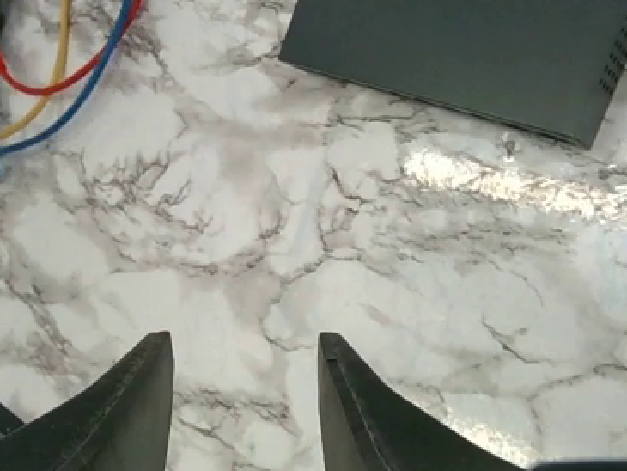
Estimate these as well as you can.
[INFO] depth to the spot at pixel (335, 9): 33.3 centimeters
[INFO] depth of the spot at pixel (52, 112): 51.5 centimeters
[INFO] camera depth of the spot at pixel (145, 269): 43.5 centimeters
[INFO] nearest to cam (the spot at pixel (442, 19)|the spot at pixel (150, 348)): the spot at pixel (150, 348)
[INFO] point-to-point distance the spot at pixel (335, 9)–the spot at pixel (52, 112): 28.1 centimeters
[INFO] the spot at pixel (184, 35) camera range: 43.4 centimeters
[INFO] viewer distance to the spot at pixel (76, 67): 50.1 centimeters
